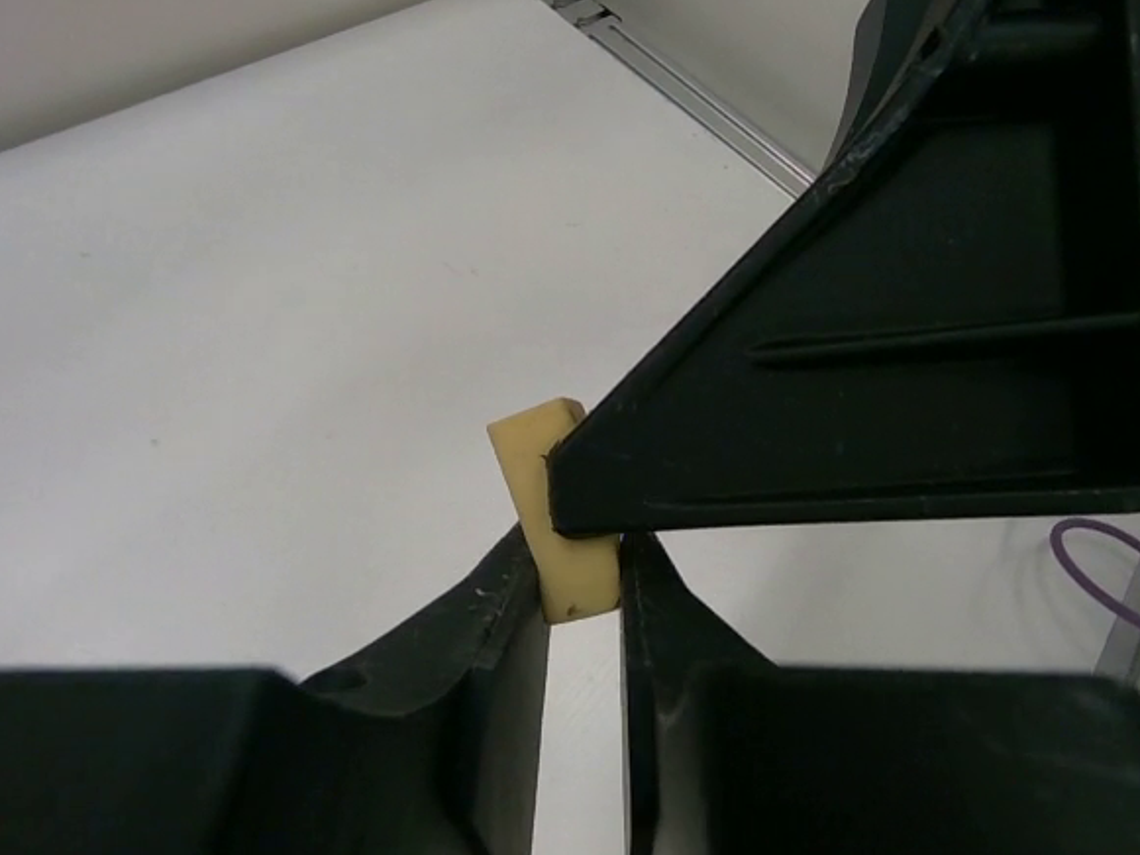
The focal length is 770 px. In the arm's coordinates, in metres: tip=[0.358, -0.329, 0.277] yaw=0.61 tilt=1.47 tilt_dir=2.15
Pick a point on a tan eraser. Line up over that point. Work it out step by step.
Tan eraser: pixel (577, 571)
Spot straight below the gripper: (584, 538)
Error right in the picture ≈ -0.007 m
Error up in the picture ≈ -0.019 m
Picture right, in the arm's axes = (cos(yaw), sin(yaw)) = (cos(0.61), sin(0.61)) = (0.820, 0.573)
Picture up, in the arm's axes = (-sin(yaw), cos(yaw)) = (-0.573, 0.820)
Move = error right * picture right + error up * picture up = -0.007 * (0.820, 0.573) + (-0.019) * (-0.573, 0.820) = (0.005, -0.020) m
New position = tip + move = (0.358, -0.329) + (0.005, -0.020) = (0.363, -0.349) m
Length of the move = sqrt(0.005^2 + (-0.020)^2) = 0.021 m
Lined up already (within 0.02 m)? 0.021 >= 0.02, so no
